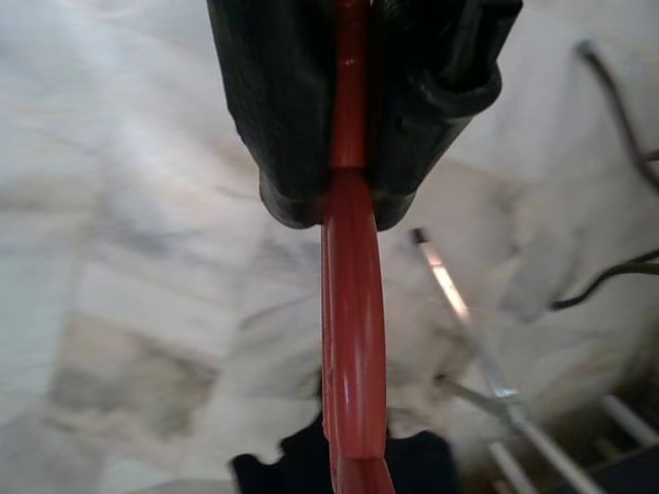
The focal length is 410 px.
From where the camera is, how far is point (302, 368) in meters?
0.916

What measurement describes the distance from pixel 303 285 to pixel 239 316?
0.141 m

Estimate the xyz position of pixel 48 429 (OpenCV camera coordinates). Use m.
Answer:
(-0.583, 0.363, 0.851)

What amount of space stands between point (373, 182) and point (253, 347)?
828 millimetres

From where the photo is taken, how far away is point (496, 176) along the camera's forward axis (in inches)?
30.96

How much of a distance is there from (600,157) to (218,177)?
740 millimetres

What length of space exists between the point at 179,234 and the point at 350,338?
0.719 meters

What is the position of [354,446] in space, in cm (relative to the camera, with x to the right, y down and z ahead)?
(0.4, 3.0, 6.5)

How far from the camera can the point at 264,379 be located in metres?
0.907

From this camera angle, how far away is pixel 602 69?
0.742m

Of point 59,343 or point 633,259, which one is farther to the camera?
point 633,259

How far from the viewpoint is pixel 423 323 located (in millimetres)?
926

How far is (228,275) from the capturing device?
0.774 m

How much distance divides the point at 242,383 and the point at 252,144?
0.897 meters

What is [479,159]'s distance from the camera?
765 millimetres

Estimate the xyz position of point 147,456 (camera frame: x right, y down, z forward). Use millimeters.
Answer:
(-421, 466, 949)

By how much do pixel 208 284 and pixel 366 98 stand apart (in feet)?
2.468

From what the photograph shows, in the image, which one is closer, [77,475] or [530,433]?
[530,433]

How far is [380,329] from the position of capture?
0.067 metres

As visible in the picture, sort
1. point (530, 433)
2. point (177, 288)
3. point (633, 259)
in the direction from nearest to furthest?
point (530, 433)
point (177, 288)
point (633, 259)

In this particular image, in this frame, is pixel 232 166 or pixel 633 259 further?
pixel 633 259

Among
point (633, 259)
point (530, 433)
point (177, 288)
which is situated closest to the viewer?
point (530, 433)

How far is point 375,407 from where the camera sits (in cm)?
6.5
